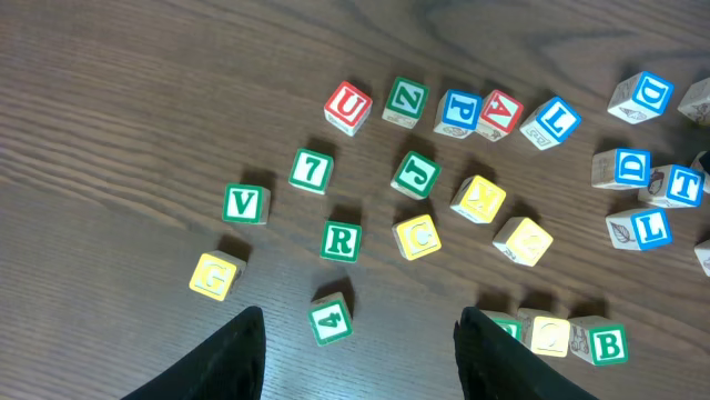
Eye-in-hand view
If a zoomed-in crop is centered on the yellow cube seen at [415, 231] and I want it on the blue-faced cube seen at [641, 95] instead, which way do I slide the crop, left or right? Right
From the camera's viewpoint, would 'go right of the blue-faced cube seen at [641, 95]' be a good hint for finding the green picture cube seen at [338, 246]? No
If you slide a sheet of paper up over the printed photo from its bottom edge, which of the blue-faced cube seen at [641, 95] or the yellow cube seen at [415, 231] gets hidden first? The yellow cube
Would a rightward sideways sweep of the gripper, in the camera's view, be the direction that could clip the yellow cube seen at [415, 231]? Yes
